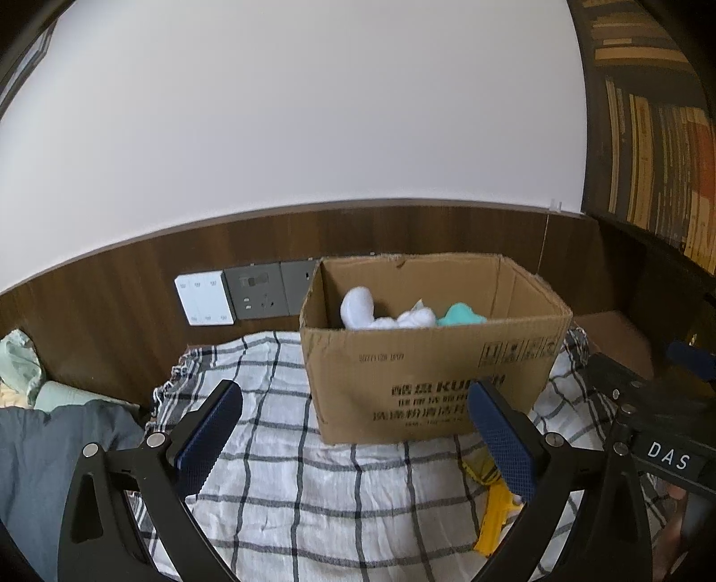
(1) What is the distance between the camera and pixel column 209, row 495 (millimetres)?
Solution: 199mm
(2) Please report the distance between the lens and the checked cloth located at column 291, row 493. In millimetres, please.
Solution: 211mm
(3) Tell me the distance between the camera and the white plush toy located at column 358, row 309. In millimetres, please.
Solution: 268mm
